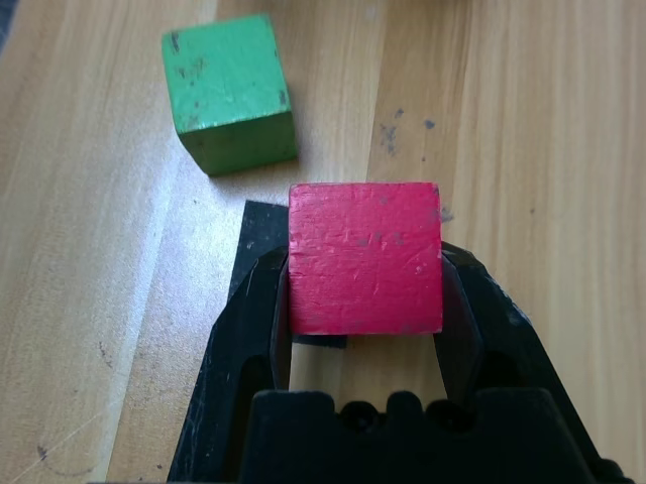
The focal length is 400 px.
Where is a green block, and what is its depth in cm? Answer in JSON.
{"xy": [227, 88], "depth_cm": 13.3}
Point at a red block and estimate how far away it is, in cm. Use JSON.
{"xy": [364, 239], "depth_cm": 10.5}
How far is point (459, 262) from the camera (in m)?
0.10
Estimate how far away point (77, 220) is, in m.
0.16
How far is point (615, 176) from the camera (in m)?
0.17
